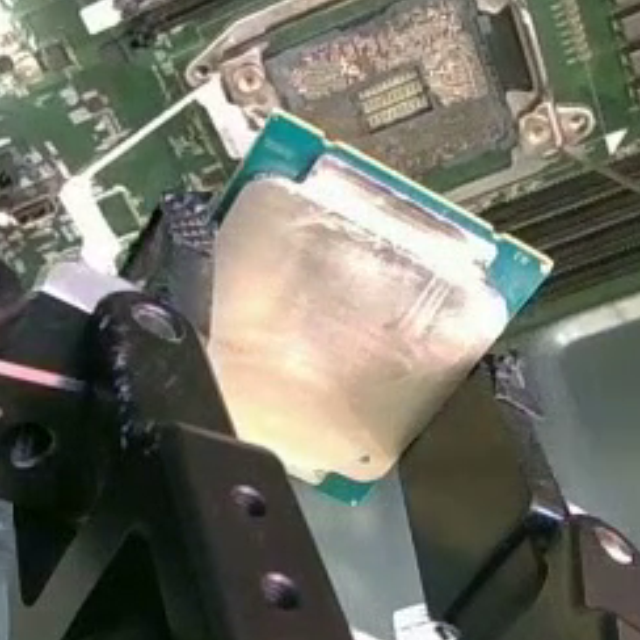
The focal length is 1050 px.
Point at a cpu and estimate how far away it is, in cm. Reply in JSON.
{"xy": [363, 329], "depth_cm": 14.5}
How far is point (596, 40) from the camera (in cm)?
28.6
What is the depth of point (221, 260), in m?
0.140
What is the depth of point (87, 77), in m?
0.296
